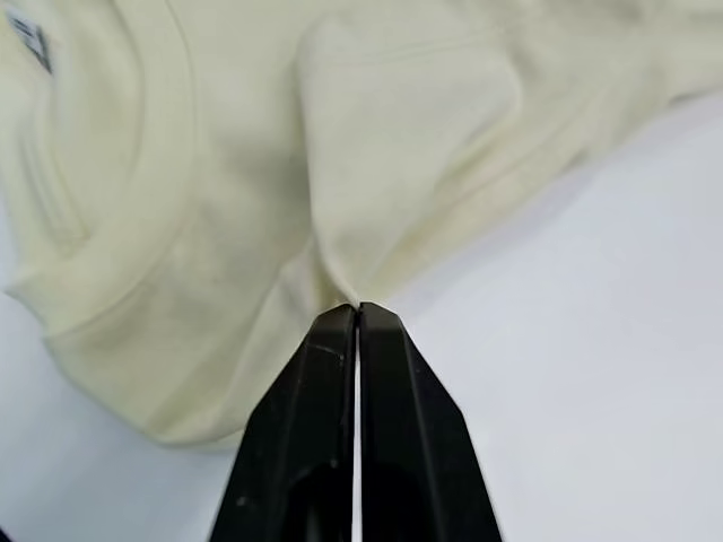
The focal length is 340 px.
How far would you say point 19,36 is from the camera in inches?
4.60

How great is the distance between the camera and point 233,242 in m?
0.12

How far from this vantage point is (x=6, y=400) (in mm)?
115

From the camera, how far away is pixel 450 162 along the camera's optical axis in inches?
4.61

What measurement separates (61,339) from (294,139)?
0.325 ft

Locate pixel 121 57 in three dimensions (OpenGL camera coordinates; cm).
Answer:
(-8.3, 8.0, -11.7)

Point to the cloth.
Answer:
(373,169)

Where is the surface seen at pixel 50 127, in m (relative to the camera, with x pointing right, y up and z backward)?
(-0.105, 0.055, -0.114)

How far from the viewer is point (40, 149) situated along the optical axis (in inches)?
4.45

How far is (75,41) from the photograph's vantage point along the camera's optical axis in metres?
0.12

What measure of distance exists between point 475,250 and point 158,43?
0.13 metres

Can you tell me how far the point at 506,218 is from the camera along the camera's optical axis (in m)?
0.13

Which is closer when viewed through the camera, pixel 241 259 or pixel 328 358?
pixel 328 358

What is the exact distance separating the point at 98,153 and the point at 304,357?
0.11 m

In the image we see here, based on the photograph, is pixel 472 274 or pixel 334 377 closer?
pixel 334 377

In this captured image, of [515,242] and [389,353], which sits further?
[515,242]

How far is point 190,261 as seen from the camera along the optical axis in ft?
0.38

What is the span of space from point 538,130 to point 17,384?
20.1 centimetres
